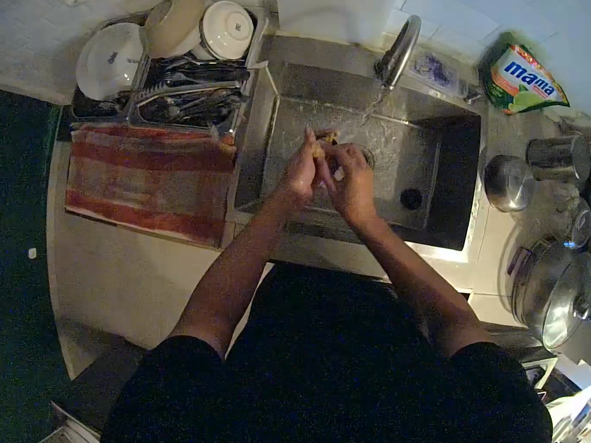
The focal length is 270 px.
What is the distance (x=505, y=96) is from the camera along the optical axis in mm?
449

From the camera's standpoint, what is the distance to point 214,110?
47.1 cm

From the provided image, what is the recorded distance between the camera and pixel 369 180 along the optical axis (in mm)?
429

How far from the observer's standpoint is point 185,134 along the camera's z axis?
0.49 m

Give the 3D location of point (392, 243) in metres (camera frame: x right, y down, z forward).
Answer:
(0.162, 0.037, 0.423)

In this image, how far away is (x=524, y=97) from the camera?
40.2cm

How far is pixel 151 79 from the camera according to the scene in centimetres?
45.6

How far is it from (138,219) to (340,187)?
0.46m

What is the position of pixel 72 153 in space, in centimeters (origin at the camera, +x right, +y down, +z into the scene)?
(-63.6, -19.4, 54.4)

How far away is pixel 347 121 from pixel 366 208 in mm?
415

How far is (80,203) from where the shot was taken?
555 mm

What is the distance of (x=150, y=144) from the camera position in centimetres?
50.4

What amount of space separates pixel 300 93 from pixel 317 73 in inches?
3.24

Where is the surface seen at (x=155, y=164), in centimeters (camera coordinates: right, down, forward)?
(-30.6, -12.5, 51.5)

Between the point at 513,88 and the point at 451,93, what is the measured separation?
0.544 ft

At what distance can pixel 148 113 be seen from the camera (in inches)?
18.93
